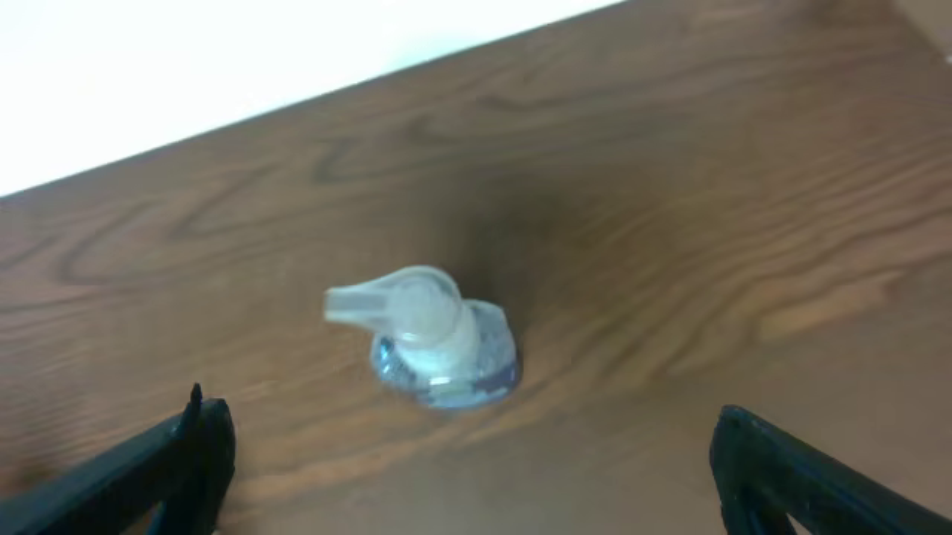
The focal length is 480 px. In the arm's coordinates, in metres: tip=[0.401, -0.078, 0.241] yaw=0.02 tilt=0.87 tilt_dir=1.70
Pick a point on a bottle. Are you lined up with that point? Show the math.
Bottle: at (444, 344)
Where the gripper would land if it went straight down: (519, 476)
Gap right in the picture ≈ -0.027 m
Gap up in the picture ≈ 0.052 m
Picture right, in the arm's axes = (cos(yaw), sin(yaw)) = (cos(0.02), sin(0.02)) = (1.000, 0.020)
Picture up, in the arm's axes = (-sin(yaw), cos(yaw)) = (-0.020, 1.000)
Move = gap right · picture right + gap up · picture up = -0.027 · (1.000, 0.020) + 0.052 · (-0.020, 1.000) = (-0.028, 0.051) m
New position = tip + move = (0.401, -0.078) + (-0.028, 0.051) = (0.373, -0.027) m
Distance to move = √((-0.028)² + 0.051²) = 0.058 m
Lined up (within 0.02 m)? 0.058 ≥ 0.02, so no
